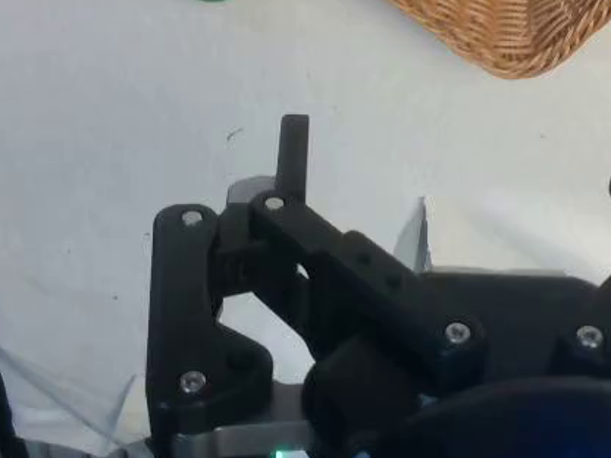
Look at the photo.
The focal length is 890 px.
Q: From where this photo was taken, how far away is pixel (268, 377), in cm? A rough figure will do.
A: 15 centimeters.
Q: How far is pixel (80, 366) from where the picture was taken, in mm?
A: 853 millimeters.
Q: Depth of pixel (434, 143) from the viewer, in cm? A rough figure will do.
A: 66 centimeters.
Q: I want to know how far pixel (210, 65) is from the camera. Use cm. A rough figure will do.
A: 62 centimeters.
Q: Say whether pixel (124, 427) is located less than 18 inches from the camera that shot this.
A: No.
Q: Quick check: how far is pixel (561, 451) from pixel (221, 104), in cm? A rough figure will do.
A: 56 centimeters.
